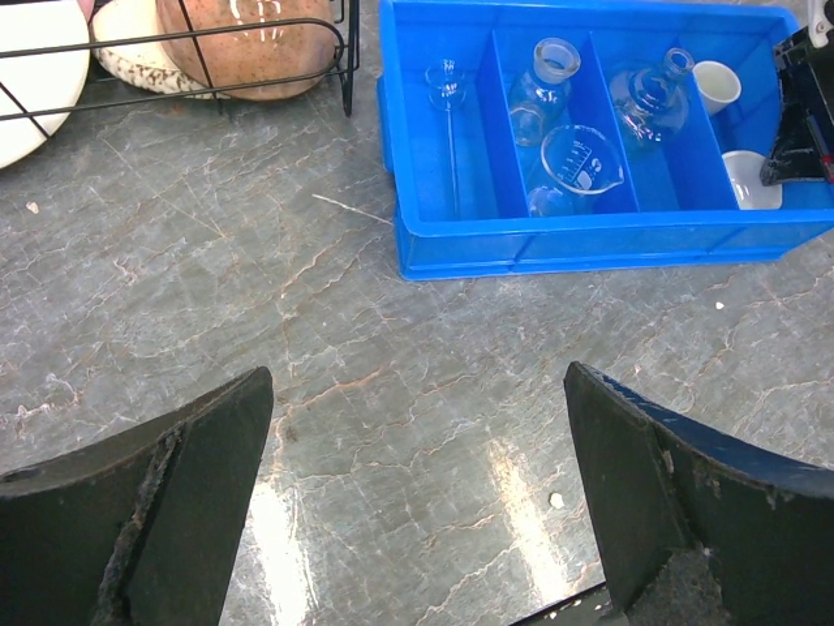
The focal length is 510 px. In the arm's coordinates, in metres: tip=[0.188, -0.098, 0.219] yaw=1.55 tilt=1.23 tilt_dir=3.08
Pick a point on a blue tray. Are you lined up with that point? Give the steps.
Blue tray: pixel (675, 214)
Where the gripper would land if lowered straight down: (381, 448)
Offset right in the picture ≈ 0.183 m
Offset up in the picture ≈ 0.143 m
Picture right, in the arm's axes = (cos(yaw), sin(yaw)) = (cos(1.55), sin(1.55)) = (0.021, 1.000)
Picture up, in the arm's axes = (-sin(yaw), cos(yaw)) = (-1.000, 0.021)
Move = offset right × picture right + offset up × picture up = 0.183 × (0.021, 1.000) + 0.143 × (-1.000, 0.021) = (-0.139, 0.186) m
Goal = tip + move = (0.188, -0.098) + (-0.139, 0.186) = (0.049, 0.088) m
Distance to move = √((-0.139)² + 0.186²) = 0.232 m
Lined up (within 0.02 m)? 0.232 ≥ 0.02, so no
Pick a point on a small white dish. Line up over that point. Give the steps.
Small white dish: pixel (743, 163)
Where the gripper would land if lowered straight down: (381, 448)
Offset right in the picture ≈ 0.300 m
Offset up in the picture ≈ 0.236 m
Picture right, in the arm's axes = (cos(yaw), sin(yaw)) = (cos(1.55), sin(1.55)) = (0.021, 1.000)
Picture up, in the arm's axes = (-sin(yaw), cos(yaw)) = (-1.000, 0.021)
Move = offset right × picture right + offset up × picture up = 0.300 × (0.021, 1.000) + 0.236 × (-1.000, 0.021) = (-0.230, 0.305) m
Goal = tip + move = (0.188, -0.098) + (-0.230, 0.305) = (-0.042, 0.207) m
Distance to move = √((-0.230)² + 0.305²) = 0.382 m
Already lined up (within 0.02 m)? 0.382 ≥ 0.02, so no
